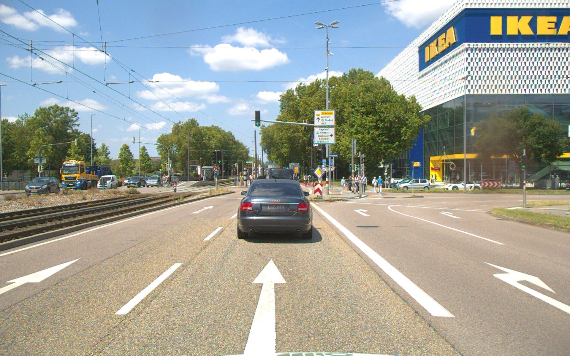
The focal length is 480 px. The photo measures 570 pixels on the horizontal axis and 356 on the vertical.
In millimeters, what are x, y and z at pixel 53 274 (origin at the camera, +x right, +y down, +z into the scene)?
(-3621, 1458, 7363)

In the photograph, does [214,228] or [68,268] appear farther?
[214,228]

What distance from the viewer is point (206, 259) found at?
8.68 m

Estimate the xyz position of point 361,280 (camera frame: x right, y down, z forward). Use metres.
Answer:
(1.08, 1.50, 7.17)

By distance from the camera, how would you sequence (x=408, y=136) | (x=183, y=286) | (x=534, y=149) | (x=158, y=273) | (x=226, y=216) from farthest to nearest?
(x=408, y=136), (x=534, y=149), (x=226, y=216), (x=158, y=273), (x=183, y=286)

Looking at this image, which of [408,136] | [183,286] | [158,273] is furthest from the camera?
[408,136]

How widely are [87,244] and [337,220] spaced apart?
8.71 meters

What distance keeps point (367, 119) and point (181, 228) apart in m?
63.5

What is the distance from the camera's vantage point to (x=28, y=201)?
94.0 ft

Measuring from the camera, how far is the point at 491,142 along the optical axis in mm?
67026

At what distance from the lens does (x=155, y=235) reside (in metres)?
12.1

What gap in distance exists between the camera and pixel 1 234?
1394cm

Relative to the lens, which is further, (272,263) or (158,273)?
(272,263)

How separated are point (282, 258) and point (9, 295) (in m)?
4.42

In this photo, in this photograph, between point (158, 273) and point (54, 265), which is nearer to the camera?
point (158, 273)

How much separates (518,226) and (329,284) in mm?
11253

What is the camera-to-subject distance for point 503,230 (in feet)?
46.3

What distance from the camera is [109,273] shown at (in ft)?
24.4

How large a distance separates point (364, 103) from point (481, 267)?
6963cm

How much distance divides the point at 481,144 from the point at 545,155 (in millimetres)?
9651

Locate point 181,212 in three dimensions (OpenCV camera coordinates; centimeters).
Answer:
(-435, 145, 1938)

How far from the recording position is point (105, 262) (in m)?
8.38

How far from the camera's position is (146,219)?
54.2 ft
